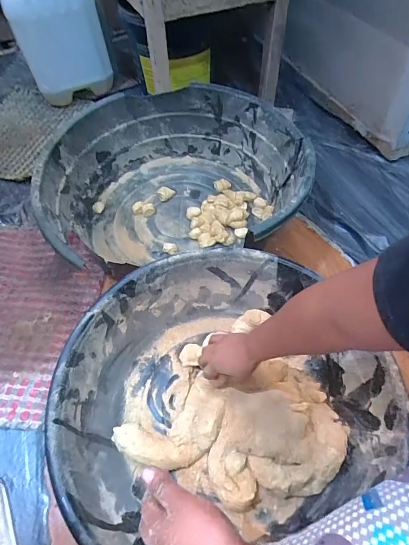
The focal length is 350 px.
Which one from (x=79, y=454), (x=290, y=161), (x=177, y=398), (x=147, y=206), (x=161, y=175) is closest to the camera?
(x=79, y=454)

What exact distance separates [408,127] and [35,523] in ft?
4.112

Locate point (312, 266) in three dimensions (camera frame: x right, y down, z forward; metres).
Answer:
(0.282, -0.017, 0.909)

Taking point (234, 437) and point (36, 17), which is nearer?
point (234, 437)

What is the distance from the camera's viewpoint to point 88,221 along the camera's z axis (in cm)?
100.2

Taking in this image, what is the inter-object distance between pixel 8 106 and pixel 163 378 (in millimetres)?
1275

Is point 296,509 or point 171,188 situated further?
point 171,188

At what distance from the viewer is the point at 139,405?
69.5cm

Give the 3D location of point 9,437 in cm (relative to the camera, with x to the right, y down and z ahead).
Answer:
(-37.9, 32.2, 67.8)

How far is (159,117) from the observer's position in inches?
40.82

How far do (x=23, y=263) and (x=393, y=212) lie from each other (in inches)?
40.71

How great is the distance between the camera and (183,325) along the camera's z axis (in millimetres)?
791

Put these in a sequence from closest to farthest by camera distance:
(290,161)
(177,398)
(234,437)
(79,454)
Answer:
1. (79,454)
2. (234,437)
3. (177,398)
4. (290,161)

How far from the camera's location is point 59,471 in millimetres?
493

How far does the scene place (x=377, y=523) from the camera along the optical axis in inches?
11.70

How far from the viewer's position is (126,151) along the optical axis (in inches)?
42.40

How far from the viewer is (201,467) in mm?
631

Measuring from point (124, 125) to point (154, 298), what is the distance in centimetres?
58.2

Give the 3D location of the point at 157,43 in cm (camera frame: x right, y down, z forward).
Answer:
(-12.3, -59.7, 90.7)

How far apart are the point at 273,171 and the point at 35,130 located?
2.942 feet

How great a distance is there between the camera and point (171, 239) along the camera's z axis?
956 millimetres

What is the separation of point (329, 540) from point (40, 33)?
4.715 ft

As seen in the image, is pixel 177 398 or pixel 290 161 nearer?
pixel 177 398
